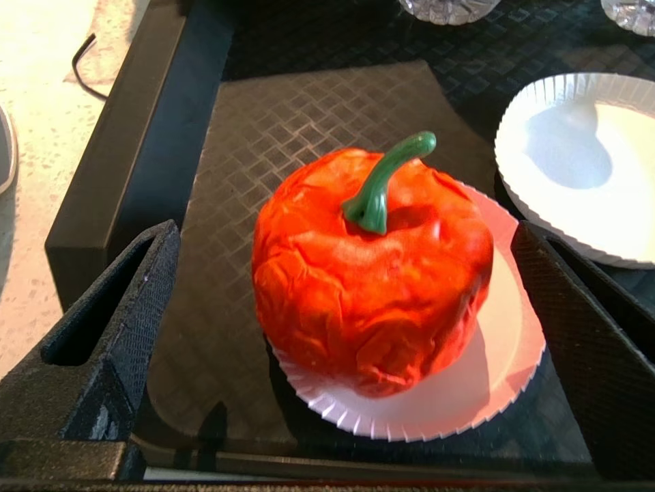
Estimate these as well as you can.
Given the small white paper plate seen at (501, 370) and the orange-red fruit seen at (372, 273), the farther one from the lens is the small white paper plate.
Straight-line distance, the orange-red fruit seen at (372, 273) to the spot at pixel (15, 113): 23.8 centimeters.
Measured from the camera, the closer of the spot at pixel (15, 113) and the spot at pixel (638, 285) is the spot at pixel (638, 285).
The z-distance from the camera to the spot at pixel (434, 264) is 11.8 centimeters.
